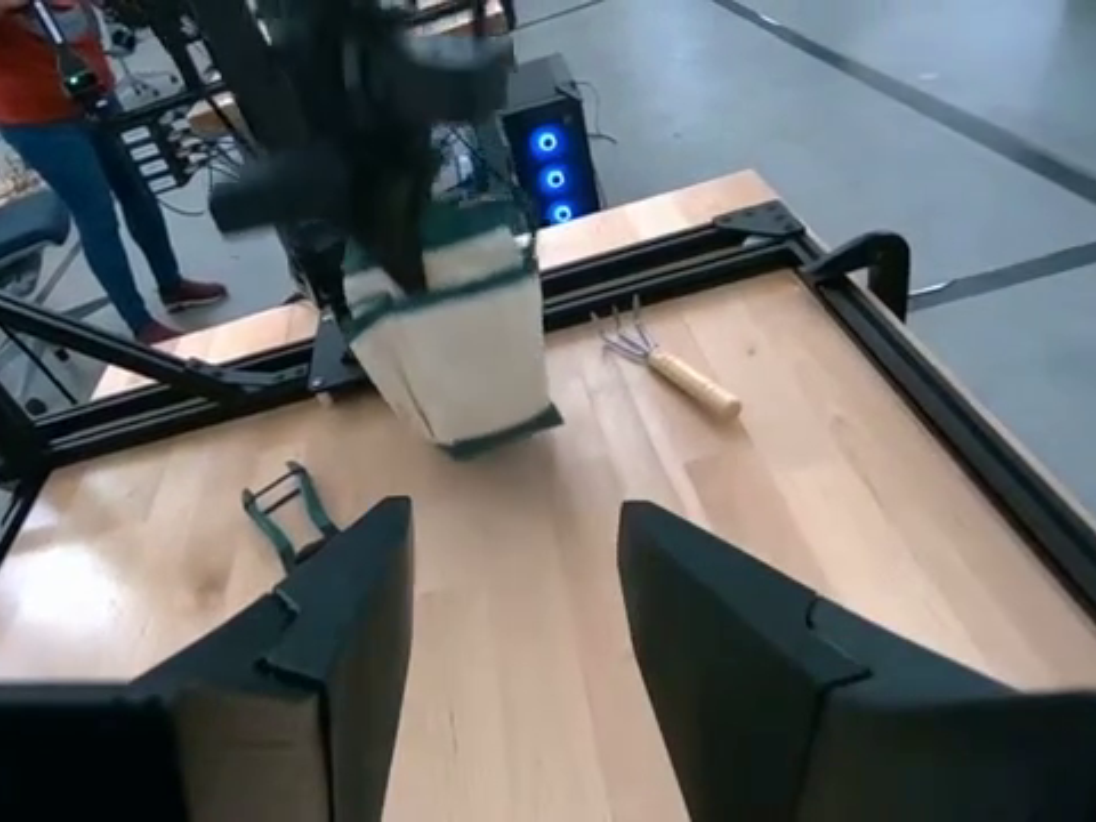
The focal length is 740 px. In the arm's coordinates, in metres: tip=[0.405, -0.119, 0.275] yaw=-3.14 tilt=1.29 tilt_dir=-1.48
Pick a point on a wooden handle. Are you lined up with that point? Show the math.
Wooden handle: at (720, 403)
Where the gripper would land if it went straight down: below the image
Offset right in the image ≈ 0.096 m
Offset up in the image ≈ 0.329 m
Image right, in the arm's axes = (cos(yaw), sin(yaw)) = (cos(-3.14), sin(-3.14)) = (-1.000, -0.002)
Image up, in the arm's axes = (-sin(yaw), cos(yaw)) = (0.002, -1.000)
Move = offset right × image right + offset up × image up = 0.096 × (-1.000, -0.002) + 0.329 × (0.002, -1.000) = (-0.095, -0.329) m
New position = tip + move = (0.405, -0.119) + (-0.095, -0.329) = (0.310, -0.448) m
Length of the move = √((-0.095)² + (-0.329)²) = 0.342 m
Lined up (within 0.02 m)? 0.342 ≥ 0.02, so no
